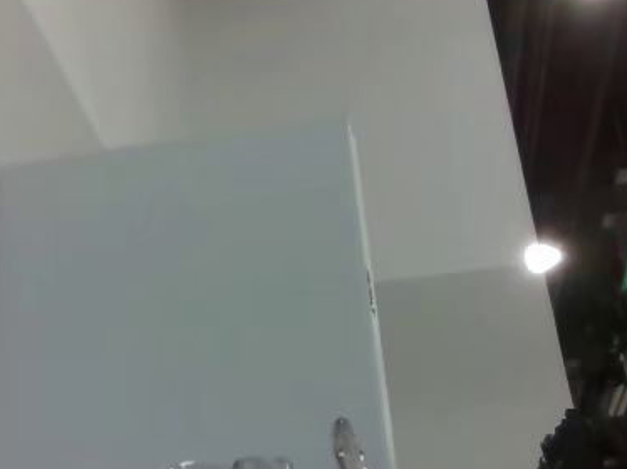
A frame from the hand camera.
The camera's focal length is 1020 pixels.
<question>If I'm looking through this camera, how far away is pixel column 471, row 19 in m? No need to be exact.</question>
<answer>2.4 m.</answer>
<question>If I'm looking through this camera, how far away is pixel column 366, row 267 in m? No need to be exact.</question>
<answer>1.0 m.</answer>
<question>If I'm looking through this camera, how far away is pixel column 84, row 97 in m? No need to be exact.</question>
<answer>1.5 m.</answer>
<question>If I'm looking through this camera, how far away is pixel column 609, row 14 in m? No need to be exact.</question>
<answer>3.8 m.</answer>
